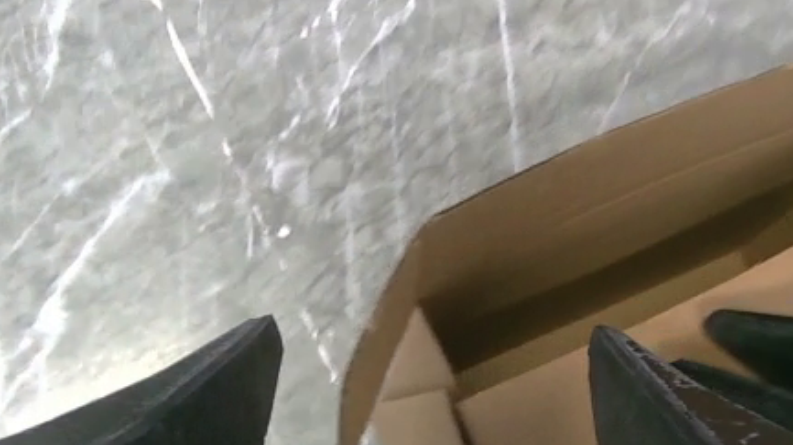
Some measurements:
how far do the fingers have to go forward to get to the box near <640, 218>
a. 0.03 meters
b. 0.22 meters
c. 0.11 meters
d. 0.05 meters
c. 0.11 meters
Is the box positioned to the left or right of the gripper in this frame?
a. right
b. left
a. right
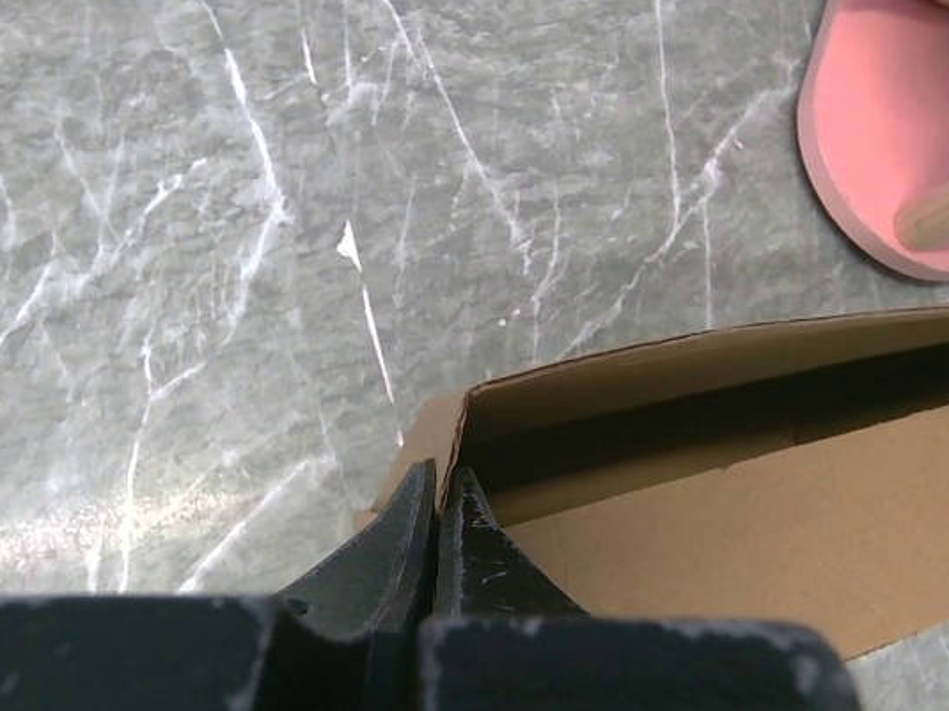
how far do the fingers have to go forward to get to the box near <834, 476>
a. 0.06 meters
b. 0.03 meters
b. 0.03 meters
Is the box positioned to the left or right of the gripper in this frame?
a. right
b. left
a. right
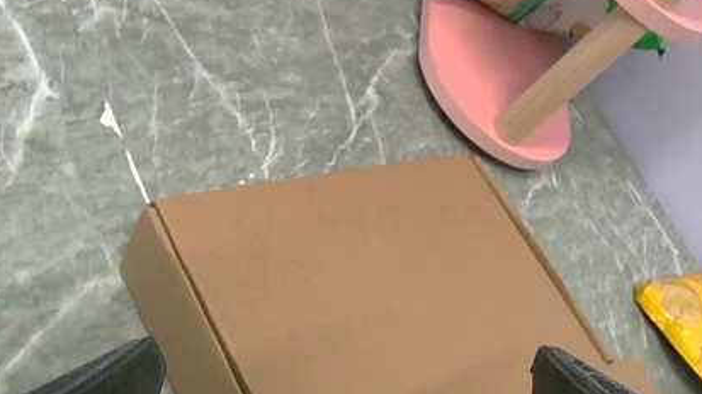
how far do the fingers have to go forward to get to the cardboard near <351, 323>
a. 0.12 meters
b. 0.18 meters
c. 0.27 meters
a. 0.12 meters
